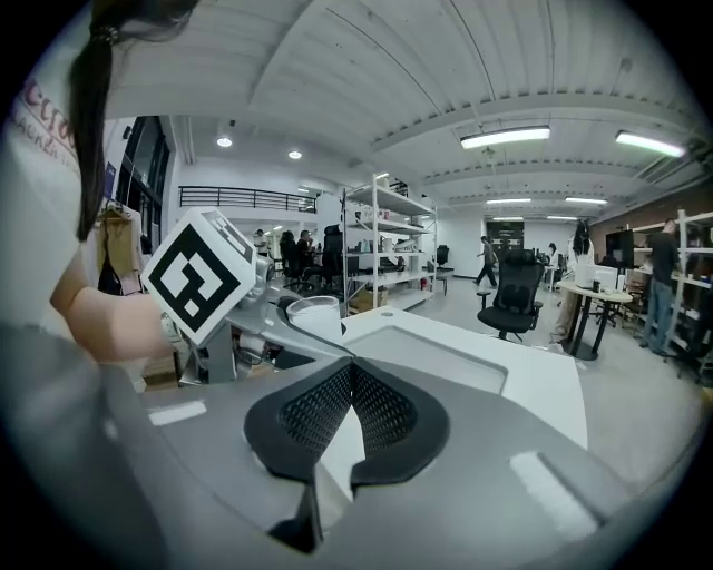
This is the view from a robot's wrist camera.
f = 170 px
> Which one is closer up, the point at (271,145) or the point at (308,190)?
It looks like the point at (271,145) is nearer.
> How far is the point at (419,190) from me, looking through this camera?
It's about 8.9ft away.
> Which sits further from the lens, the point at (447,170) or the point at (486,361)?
The point at (447,170) lies farther out.
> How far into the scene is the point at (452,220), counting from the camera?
Estimated at 14.4ft.
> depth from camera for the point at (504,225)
Around 12.8ft.
